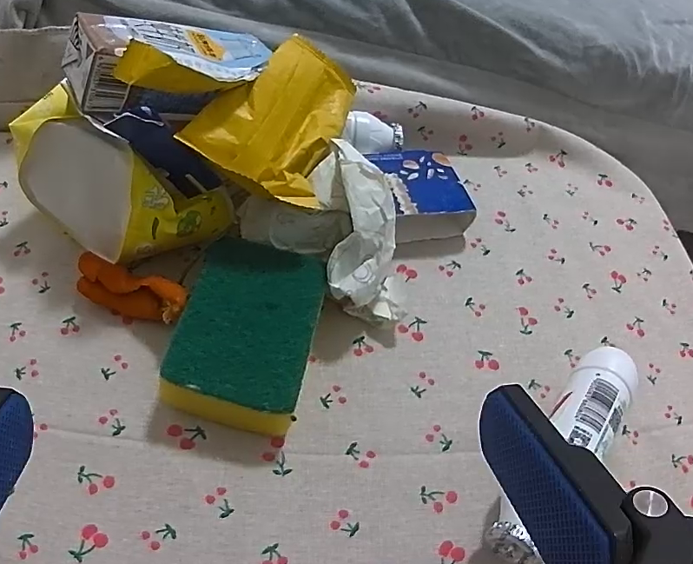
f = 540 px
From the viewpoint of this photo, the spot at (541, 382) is 27 cm away.
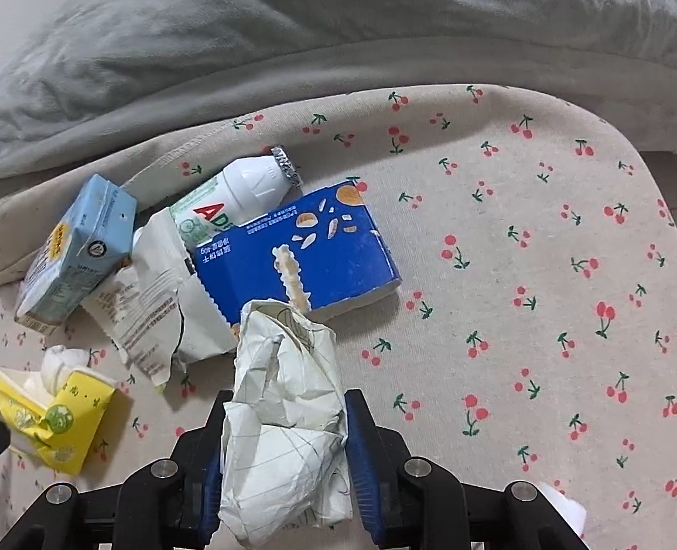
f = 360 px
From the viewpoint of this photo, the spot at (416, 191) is 19 cm away.
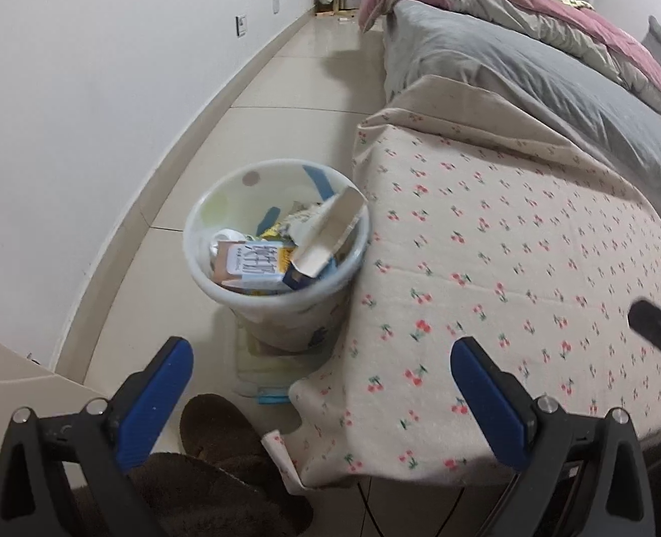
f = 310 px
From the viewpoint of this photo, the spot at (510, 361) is 21 cm away.
